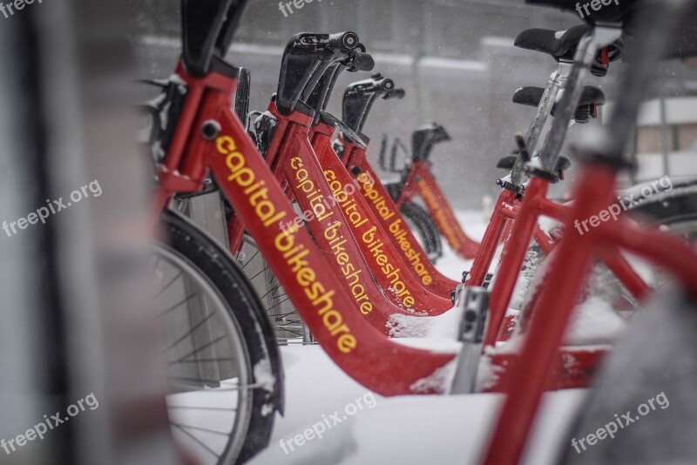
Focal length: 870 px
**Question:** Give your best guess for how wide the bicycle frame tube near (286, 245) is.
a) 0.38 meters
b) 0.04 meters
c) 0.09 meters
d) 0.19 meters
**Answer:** c

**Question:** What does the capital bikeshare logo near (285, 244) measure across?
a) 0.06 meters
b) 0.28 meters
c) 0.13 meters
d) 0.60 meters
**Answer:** a

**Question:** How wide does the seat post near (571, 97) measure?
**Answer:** 0.03 meters

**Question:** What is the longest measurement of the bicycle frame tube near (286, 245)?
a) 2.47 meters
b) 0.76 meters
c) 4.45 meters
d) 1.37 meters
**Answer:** b

